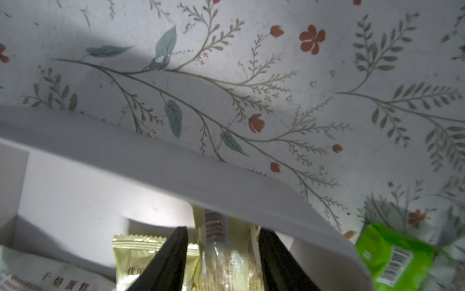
Does moving the white cookie packet at (31, 277) to the image centre require increasing its x-coordinate?
Answer: yes
To move the pale yellow packet at (134, 249) closer to the middle of the picture, which way would it have to go, right or left?
Answer: right
Excluding the object nearer the left edge of the view, which one remains, the white cookie packet at (31, 277) or the pale yellow packet at (134, 249)?
Answer: the pale yellow packet
